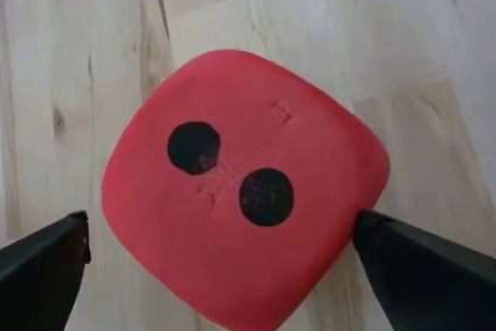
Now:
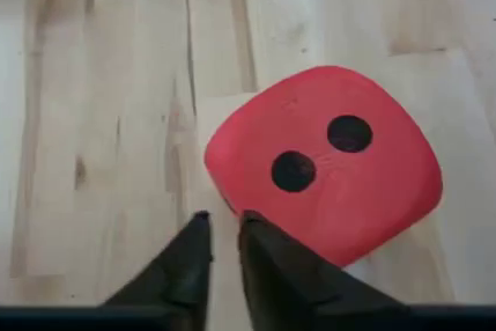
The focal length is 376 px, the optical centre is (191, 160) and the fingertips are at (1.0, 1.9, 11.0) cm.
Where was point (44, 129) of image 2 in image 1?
[17, 84]
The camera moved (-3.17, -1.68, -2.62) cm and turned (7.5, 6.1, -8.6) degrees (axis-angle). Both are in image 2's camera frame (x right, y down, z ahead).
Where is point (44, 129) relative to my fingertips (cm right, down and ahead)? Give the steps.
Same point in image 1: (17, 84)
Lens distortion: small
Without the rotation = (17, 84) rotated by (-7.5, -6.1, 8.6) degrees = (-19, 102)
Disparity in x = -19 − 44 = -63 px
Pixels from centre = -19 − 191 = -210 px
Depth = (focal length × move right − pixels from centre × move ahead) ÷ disparity = (376 × (-3.17) − (-210) × (-2.62)) ÷ (-63) = (-1191.92 − 550.2) ÷ (-63) = -1742.12 ÷ (-63) = 27.7 cm
Right of the camera ≈ -10.9 cm
Down from the camera ≈ -2.4 cm
Offset = (right, down, depth) − fingertips = (-10.9, -2.4, 27.7) − (1.0, 1.9, 11.0) = (-11.9, -4.3, 16.7) cm
Between the fingers? no
